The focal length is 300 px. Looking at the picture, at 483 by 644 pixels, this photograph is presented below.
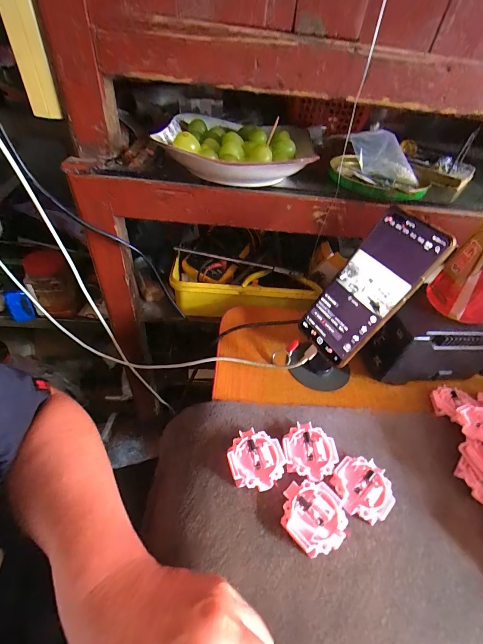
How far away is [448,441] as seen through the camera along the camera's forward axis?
0.339 metres

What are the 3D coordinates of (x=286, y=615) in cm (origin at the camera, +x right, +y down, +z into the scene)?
(3.3, 21.7, 22.3)

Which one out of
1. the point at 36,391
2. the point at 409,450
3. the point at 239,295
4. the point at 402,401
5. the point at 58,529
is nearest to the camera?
the point at 58,529

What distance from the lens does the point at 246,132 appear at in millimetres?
413

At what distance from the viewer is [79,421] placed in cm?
30.1

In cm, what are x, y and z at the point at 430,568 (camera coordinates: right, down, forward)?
(15.7, 20.5, 25.2)

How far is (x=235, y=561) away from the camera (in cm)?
24.2

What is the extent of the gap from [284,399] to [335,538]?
144mm

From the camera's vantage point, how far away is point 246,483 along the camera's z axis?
273 millimetres

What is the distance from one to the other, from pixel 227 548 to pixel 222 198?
35.7cm

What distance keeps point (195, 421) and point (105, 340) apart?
1.494 feet

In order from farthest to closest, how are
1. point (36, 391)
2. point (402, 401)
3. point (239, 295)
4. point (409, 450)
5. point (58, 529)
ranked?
point (239, 295), point (402, 401), point (409, 450), point (36, 391), point (58, 529)

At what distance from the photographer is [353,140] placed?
41.0 centimetres

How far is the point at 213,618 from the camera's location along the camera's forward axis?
0.169m

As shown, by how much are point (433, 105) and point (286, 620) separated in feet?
1.636

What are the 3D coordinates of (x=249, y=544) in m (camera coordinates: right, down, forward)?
(0.007, 0.185, 0.251)

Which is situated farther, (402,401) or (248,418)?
(402,401)

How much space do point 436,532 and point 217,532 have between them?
0.197 metres

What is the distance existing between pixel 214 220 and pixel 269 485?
307mm

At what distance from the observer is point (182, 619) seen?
167 mm

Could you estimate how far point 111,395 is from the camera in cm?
92.4

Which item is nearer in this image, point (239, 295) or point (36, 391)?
point (36, 391)
